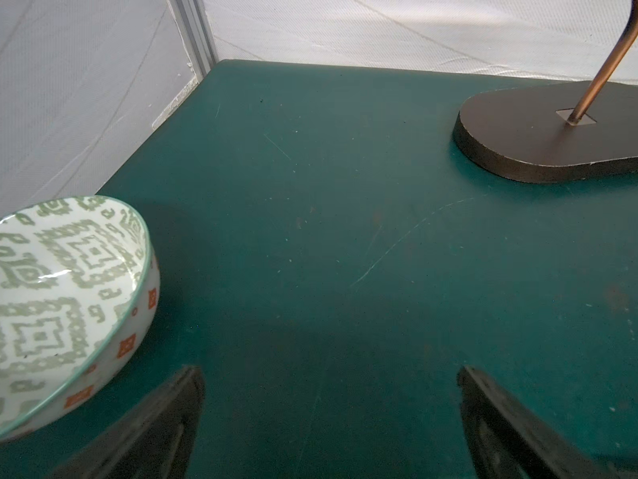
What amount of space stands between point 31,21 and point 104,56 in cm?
6.2

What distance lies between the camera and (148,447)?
0.070m

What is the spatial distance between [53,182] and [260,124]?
0.670 feet

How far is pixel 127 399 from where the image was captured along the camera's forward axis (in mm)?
148

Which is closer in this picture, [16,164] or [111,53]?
[16,164]

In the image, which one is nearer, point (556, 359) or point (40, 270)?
point (556, 359)

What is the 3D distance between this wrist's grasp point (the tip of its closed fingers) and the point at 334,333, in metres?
0.065

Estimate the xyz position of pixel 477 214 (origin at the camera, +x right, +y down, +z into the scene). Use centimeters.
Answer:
(12.4, -1.9, 20.4)

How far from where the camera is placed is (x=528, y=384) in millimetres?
138

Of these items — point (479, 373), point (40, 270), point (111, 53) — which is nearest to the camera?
point (479, 373)

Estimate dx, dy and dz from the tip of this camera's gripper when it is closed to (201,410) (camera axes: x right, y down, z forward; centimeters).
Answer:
(-6.5, 3.4, 4.7)

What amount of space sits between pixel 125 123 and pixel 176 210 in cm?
18.6

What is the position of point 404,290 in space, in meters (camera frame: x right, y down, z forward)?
(0.056, 0.031, 0.173)

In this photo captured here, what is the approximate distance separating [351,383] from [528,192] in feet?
0.665

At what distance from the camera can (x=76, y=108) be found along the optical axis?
0.278 m

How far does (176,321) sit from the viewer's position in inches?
6.75

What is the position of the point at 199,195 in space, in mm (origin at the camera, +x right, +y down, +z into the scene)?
(-102, -36, 235)

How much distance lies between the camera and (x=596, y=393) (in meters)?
0.133

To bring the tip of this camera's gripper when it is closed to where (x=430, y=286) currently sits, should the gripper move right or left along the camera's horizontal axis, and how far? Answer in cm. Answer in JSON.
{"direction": "right", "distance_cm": 6.9}

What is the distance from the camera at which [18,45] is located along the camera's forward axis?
0.774 ft

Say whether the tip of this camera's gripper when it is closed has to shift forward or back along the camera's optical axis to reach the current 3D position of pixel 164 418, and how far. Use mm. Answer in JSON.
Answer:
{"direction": "back", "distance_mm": 20}

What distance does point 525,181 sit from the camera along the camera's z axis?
0.714 feet

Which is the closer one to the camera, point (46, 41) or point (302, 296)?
point (302, 296)

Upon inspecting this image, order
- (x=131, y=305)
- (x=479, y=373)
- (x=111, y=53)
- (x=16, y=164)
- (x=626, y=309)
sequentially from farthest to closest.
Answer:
(x=111, y=53) → (x=16, y=164) → (x=626, y=309) → (x=131, y=305) → (x=479, y=373)

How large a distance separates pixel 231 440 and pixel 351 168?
7.93 inches

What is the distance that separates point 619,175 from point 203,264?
350mm

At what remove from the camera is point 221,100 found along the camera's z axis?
33.1 centimetres
